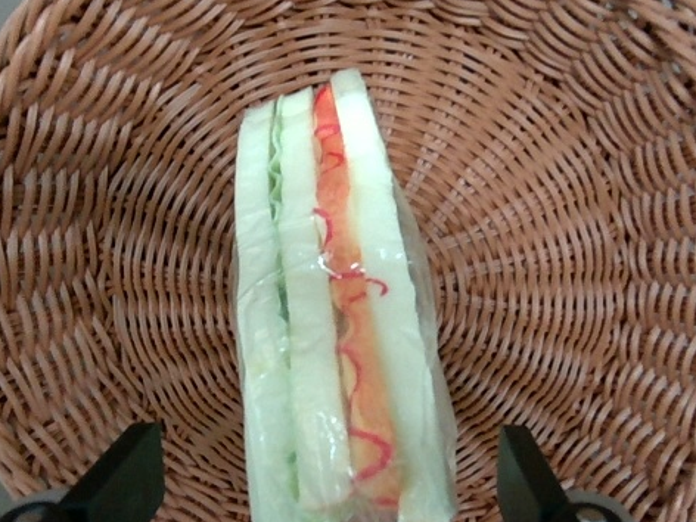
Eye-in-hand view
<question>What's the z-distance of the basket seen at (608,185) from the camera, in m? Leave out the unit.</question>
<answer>0.224</answer>
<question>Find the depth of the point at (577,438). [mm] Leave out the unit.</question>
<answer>240</answer>
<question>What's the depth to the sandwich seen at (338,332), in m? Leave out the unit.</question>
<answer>0.145</answer>
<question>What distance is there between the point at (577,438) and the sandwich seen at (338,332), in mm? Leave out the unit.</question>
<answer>150</answer>
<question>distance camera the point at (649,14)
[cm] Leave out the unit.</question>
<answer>16.8</answer>
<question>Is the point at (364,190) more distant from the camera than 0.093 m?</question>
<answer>yes</answer>
